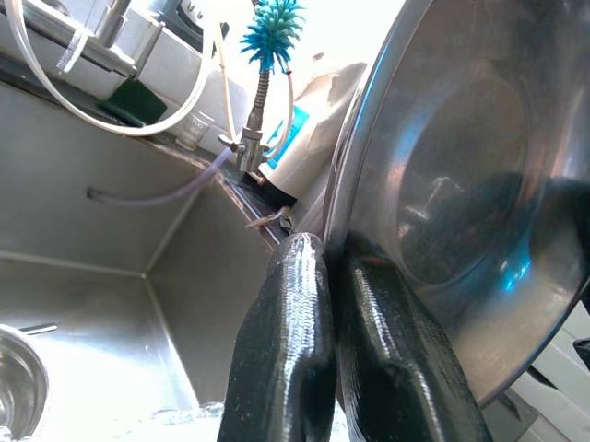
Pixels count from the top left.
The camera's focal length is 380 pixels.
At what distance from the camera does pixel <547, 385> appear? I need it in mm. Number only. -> 575
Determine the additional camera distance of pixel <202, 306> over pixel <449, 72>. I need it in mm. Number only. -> 391
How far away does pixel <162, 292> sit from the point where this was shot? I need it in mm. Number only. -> 575
